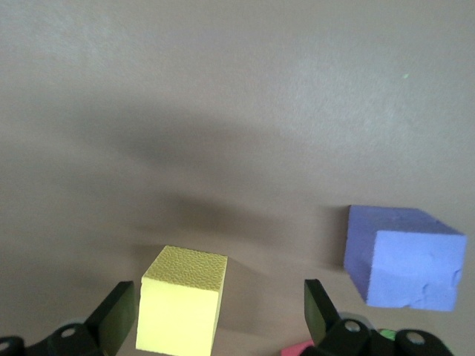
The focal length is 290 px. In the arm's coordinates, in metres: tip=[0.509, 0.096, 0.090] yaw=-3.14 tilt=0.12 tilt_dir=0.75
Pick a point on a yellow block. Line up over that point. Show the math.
Yellow block: pixel (182, 308)
Where the gripper would land: (235, 225)
Offset right in the picture ≈ -0.034 m
Offset up in the picture ≈ -0.044 m
Picture right, in the arm's axes = (cos(yaw), sin(yaw)) = (cos(-3.14), sin(-3.14)) = (-1.000, -0.002)
Picture up, in the arm's axes = (-sin(yaw), cos(yaw)) = (0.002, -1.000)
Move = offset right · picture right + offset up · picture up = -0.034 · (-1.000, -0.002) + (-0.044) · (0.002, -1.000) = (0.034, 0.044) m
Target = tip + move = (0.509, 0.096) + (0.034, 0.044) = (0.543, 0.140) m
Distance to move = √(0.034² + 0.044²) = 0.056 m
Lined up already (within 0.02 m)? 0.056 ≥ 0.02, so no
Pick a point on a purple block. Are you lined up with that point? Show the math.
Purple block: pixel (401, 256)
Where the gripper would land: (235, 225)
Offset right in the picture ≈ 0.119 m
Offset up in the picture ≈ 0.000 m
Picture right, in the arm's axes = (cos(yaw), sin(yaw)) = (cos(-3.14), sin(-3.14)) = (-1.000, -0.002)
Picture up, in the arm's axes = (-sin(yaw), cos(yaw)) = (0.002, -1.000)
Move = offset right · picture right + offset up · picture up = 0.119 · (-1.000, -0.002) + 0.000 · (0.002, -1.000) = (-0.119, 0.000) m
Target = tip + move = (0.509, 0.096) + (-0.119, 0.000) = (0.390, 0.096) m
Distance to move = √((-0.119)² + 0.000²) = 0.119 m
Lined up (within 0.02 m)? 0.119 ≥ 0.02, so no
